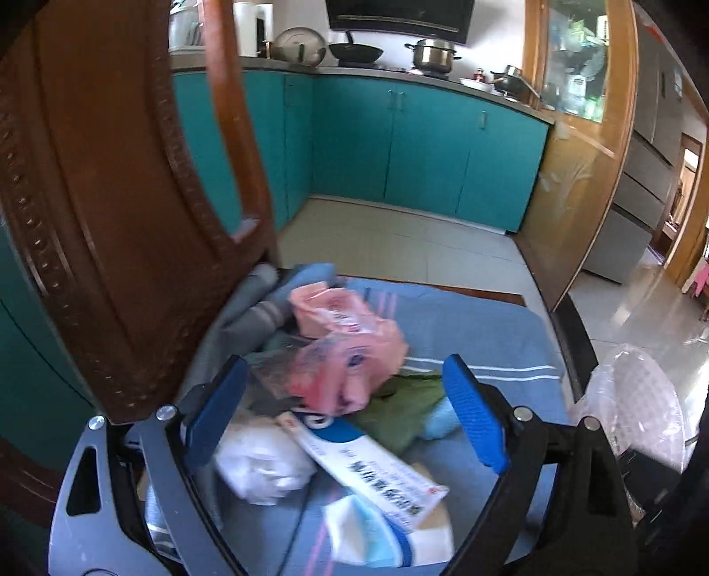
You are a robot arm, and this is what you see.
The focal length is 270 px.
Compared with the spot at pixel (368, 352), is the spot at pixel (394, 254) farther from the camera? Yes.
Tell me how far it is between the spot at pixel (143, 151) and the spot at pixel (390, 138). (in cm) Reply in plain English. I get 133.1 cm.
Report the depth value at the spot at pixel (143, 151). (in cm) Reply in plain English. It's about 14.1 cm away.
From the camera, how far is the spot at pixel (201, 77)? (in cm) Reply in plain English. Somewhere near 44.0 cm.
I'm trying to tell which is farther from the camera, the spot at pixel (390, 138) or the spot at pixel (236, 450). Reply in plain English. The spot at pixel (390, 138) is deeper.
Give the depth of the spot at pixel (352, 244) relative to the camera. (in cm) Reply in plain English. The depth is 122.7 cm.
